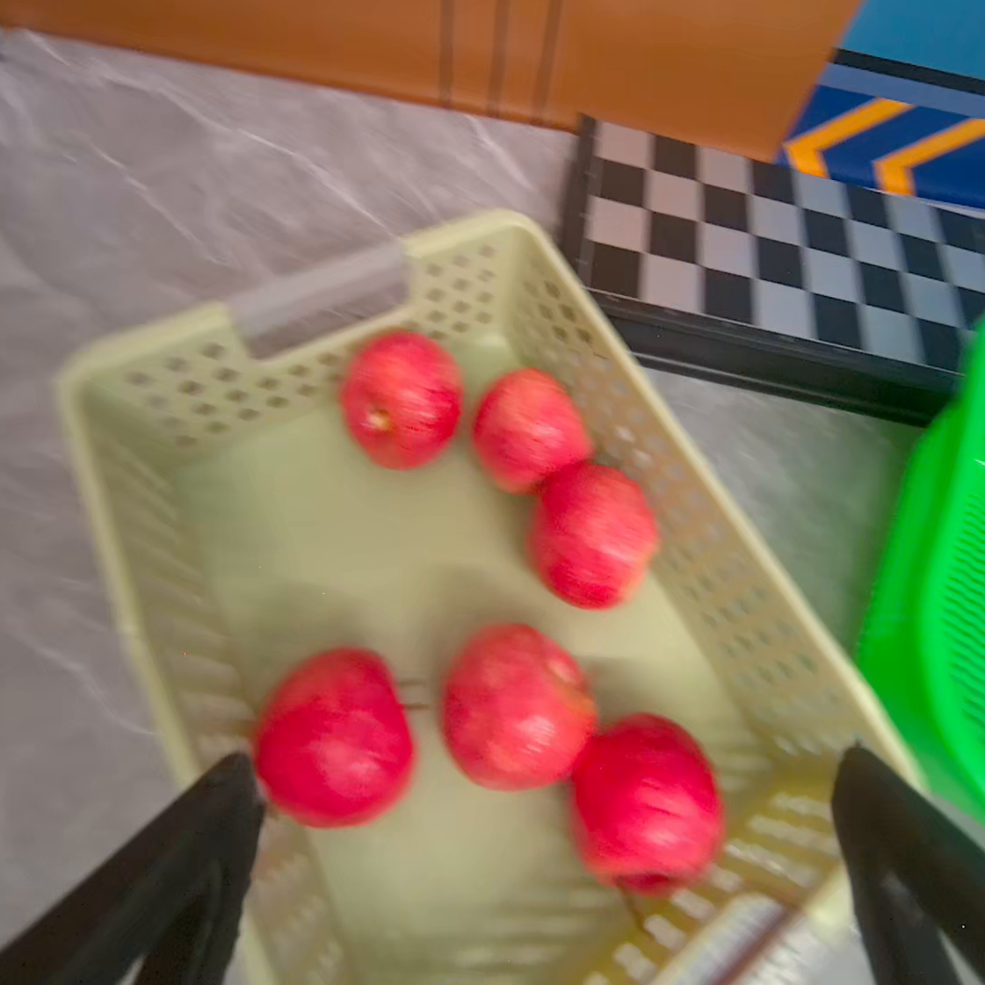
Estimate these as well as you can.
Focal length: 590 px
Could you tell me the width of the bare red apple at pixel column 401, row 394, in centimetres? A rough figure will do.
6cm or so.
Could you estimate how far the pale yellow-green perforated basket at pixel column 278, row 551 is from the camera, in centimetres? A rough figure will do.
Looks like 28cm.
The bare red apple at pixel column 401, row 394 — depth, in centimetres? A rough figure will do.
Depth: 27cm.
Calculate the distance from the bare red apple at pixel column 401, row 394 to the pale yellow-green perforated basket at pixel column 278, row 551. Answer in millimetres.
Best guess: 94mm.
